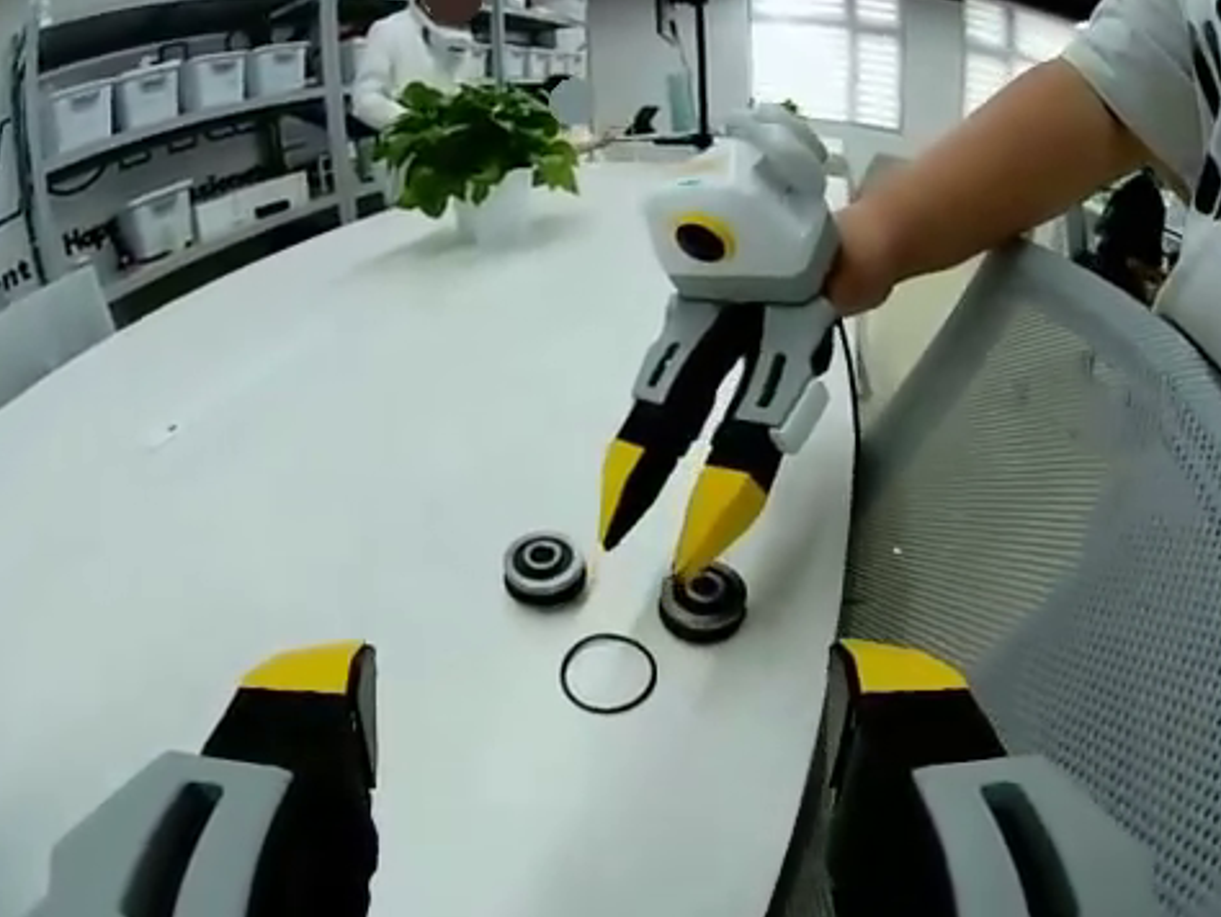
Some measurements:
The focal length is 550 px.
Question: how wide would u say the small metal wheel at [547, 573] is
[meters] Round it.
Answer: 0.04

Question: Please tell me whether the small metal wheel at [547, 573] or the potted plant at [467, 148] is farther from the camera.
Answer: potted plant

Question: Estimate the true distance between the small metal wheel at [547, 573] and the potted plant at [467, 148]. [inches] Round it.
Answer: 30

